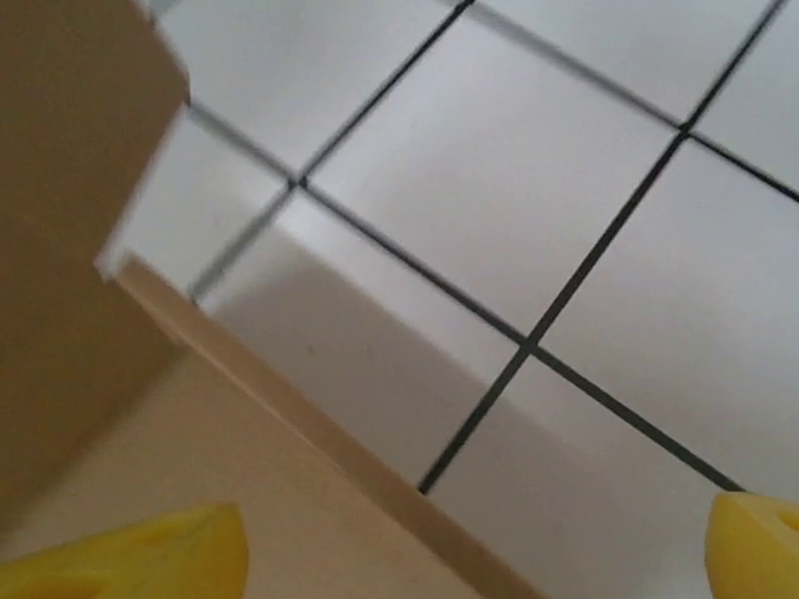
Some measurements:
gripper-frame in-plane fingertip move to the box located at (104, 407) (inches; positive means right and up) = [-4.3, -1.6]
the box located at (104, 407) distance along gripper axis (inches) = 3.4
